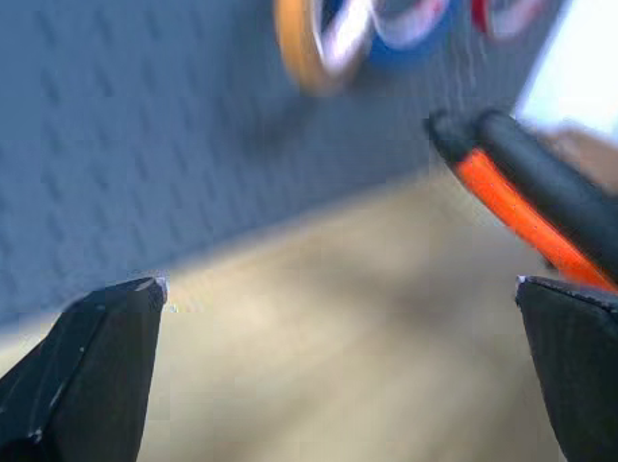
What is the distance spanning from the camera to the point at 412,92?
449 millimetres

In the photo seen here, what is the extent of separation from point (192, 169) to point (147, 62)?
78 millimetres

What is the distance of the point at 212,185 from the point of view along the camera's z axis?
0.335 metres

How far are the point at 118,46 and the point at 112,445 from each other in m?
0.202

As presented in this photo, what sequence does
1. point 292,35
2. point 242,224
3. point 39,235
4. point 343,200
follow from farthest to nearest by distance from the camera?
point 343,200 > point 242,224 > point 39,235 > point 292,35

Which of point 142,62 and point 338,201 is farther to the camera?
point 338,201

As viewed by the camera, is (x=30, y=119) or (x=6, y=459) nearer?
(x=6, y=459)

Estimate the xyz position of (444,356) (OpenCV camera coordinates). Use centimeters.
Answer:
(8.7, 8.1, 33.9)

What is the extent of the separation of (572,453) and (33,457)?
3.18 inches

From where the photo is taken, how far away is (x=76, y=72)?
0.226 meters

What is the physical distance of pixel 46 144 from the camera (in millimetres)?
235

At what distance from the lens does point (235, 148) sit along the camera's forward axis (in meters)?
0.330

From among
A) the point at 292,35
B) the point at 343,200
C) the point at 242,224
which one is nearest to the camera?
the point at 292,35

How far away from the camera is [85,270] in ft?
0.964

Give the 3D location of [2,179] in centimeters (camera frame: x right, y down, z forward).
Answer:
(-13.5, -2.3, 23.0)

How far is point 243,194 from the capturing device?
361 millimetres

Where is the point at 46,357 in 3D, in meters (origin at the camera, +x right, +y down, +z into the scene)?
(-0.035, 0.017, 0.068)

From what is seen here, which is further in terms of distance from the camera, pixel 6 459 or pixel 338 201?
pixel 338 201

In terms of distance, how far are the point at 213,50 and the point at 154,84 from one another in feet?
0.121

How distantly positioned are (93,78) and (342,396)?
0.678ft

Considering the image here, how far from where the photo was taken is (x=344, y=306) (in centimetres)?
35.6

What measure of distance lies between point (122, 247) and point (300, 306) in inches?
4.63

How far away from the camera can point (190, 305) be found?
323mm
